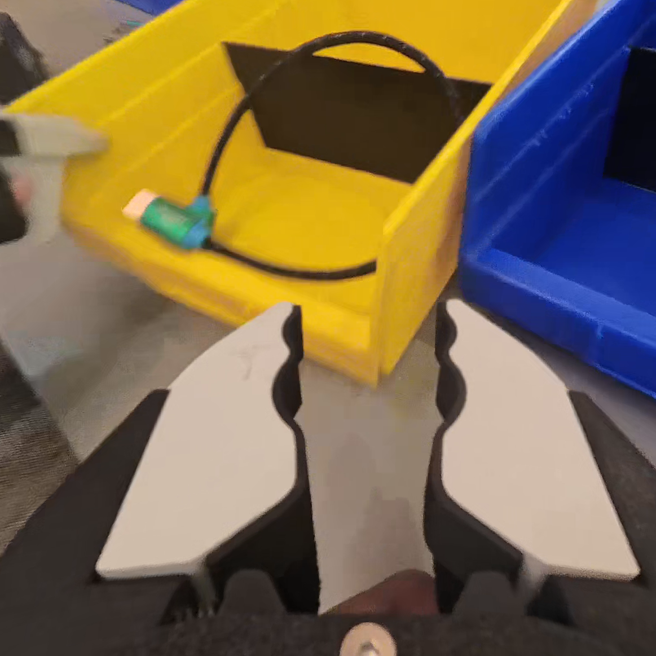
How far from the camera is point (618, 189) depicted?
10.55 inches

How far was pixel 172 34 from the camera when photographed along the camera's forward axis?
0.284 meters

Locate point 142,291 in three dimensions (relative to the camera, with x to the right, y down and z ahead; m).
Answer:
(-0.113, -0.022, 0.298)

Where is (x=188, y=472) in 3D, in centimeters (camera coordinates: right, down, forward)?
(-2.2, 2.4, 7.6)

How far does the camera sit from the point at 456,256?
0.223 m

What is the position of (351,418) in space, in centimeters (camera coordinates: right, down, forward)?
(1.3, 4.4, 21.6)

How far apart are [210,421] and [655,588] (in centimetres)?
7.4

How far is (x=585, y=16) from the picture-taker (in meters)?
0.245

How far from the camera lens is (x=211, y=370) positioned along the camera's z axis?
0.328ft

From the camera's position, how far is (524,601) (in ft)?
0.200

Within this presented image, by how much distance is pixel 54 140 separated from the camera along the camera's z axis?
23.1 cm

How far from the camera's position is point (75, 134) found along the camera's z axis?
9.45 inches

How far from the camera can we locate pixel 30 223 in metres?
0.236
